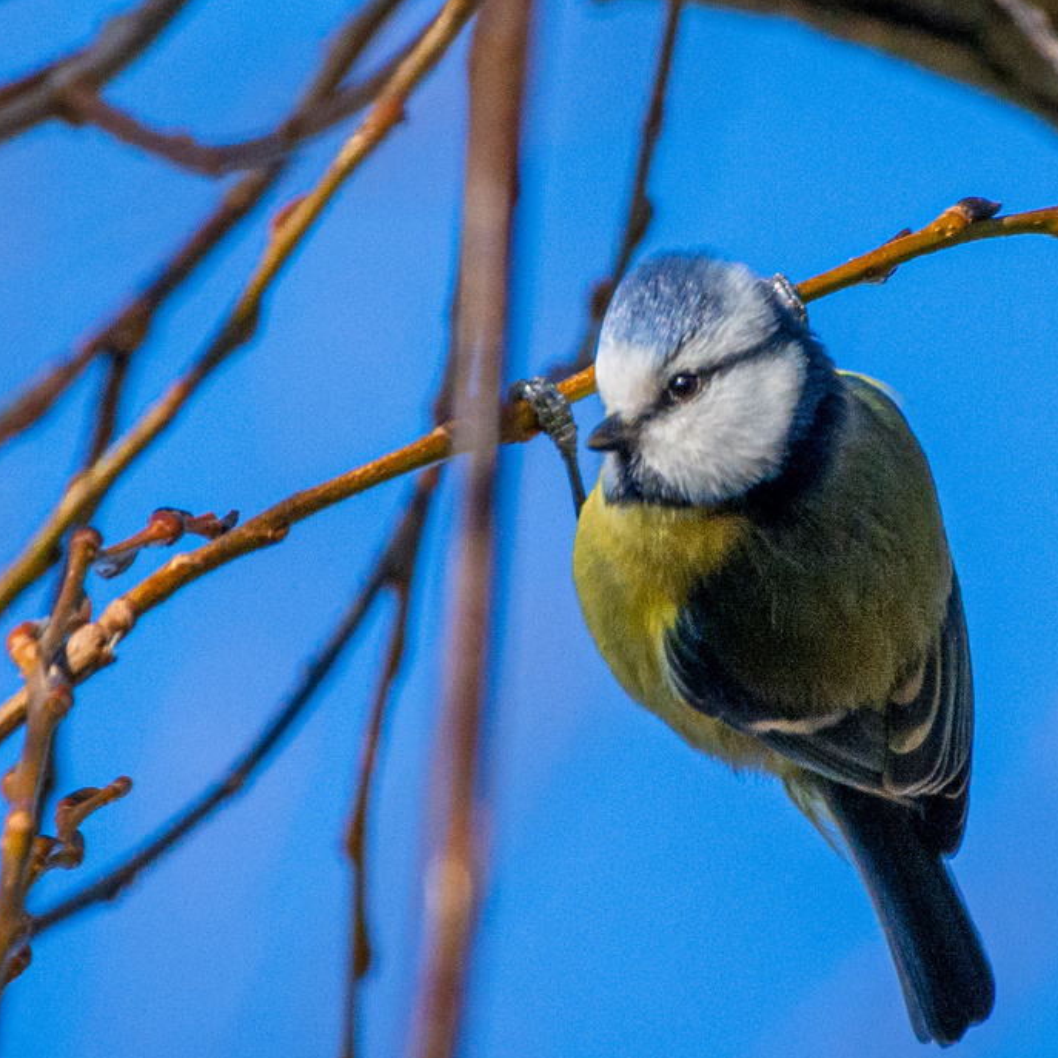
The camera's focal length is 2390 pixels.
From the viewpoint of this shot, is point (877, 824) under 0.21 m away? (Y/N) N
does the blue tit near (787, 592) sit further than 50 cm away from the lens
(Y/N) N
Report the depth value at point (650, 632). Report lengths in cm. 33.3 cm from the camera.
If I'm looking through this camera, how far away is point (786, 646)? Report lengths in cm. Point (786, 646) sits about 31.6 cm away.
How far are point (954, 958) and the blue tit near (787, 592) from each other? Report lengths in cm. approx 5.3 cm
